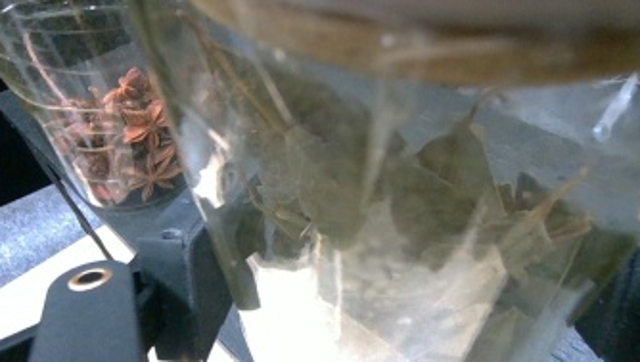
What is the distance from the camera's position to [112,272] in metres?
0.067

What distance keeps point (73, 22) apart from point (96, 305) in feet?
0.391

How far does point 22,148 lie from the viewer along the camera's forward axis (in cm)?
104.4

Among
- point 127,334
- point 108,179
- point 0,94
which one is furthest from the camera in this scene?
point 0,94

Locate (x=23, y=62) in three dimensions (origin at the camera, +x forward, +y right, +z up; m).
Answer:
(0.149, -0.102, 0.041)

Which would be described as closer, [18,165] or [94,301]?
[94,301]

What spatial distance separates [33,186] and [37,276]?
84.0 centimetres

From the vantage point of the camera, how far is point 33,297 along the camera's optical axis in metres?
0.419

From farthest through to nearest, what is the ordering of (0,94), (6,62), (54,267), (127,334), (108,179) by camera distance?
(54,267), (0,94), (108,179), (6,62), (127,334)

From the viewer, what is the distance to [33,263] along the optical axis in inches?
43.44

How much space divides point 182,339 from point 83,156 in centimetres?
13.8

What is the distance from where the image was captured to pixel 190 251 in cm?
7.1

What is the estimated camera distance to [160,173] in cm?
19.5

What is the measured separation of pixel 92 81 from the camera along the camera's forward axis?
6.27 inches

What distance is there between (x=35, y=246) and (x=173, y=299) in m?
1.288

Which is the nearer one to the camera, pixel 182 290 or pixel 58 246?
pixel 182 290

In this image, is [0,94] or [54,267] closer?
[0,94]

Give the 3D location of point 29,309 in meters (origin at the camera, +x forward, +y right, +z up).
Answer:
(0.411, -0.269, -0.119)

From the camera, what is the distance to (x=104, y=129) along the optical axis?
0.175 metres

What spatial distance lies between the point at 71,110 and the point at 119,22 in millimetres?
44

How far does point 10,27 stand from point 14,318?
1.192ft

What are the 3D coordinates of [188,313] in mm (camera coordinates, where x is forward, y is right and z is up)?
(73, -22, -22)

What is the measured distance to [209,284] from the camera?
77mm
